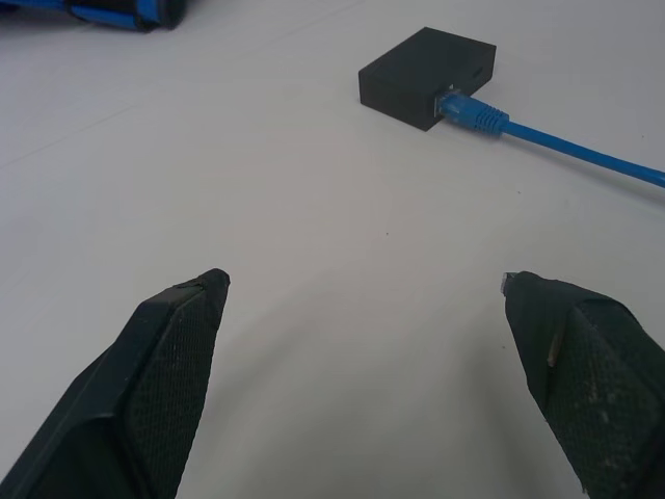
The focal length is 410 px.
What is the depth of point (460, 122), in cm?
19.2
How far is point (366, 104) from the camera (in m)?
0.22
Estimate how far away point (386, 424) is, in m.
0.11
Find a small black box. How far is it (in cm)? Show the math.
Pixel: (434, 62)
Edges: (380, 111), (470, 39)
Span in the image = sqrt((470 - 380)^2 + (111 - 39)^2) = 115 px
Actual span: about 6.0 cm
Distance = focal length * actual span / span in the image = 410 * 6.0 / 115 = 21.4 cm
